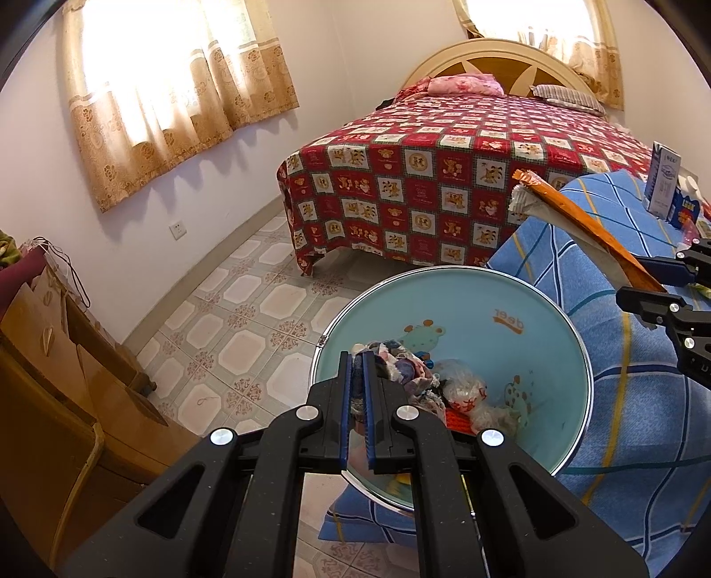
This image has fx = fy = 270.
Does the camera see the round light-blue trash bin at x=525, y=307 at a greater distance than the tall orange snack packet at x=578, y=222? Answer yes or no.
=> Yes
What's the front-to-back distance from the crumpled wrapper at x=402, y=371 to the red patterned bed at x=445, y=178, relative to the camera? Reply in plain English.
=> Close to 51.5 centimeters.
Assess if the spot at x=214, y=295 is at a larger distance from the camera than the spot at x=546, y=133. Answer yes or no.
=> Yes
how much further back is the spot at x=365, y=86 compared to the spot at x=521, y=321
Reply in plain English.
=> 194.2 centimeters behind.
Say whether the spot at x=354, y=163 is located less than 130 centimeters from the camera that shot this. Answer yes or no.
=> Yes
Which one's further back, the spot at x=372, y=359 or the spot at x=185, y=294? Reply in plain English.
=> Farther: the spot at x=185, y=294
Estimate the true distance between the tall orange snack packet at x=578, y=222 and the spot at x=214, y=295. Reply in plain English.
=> Close to 152.2 centimeters.
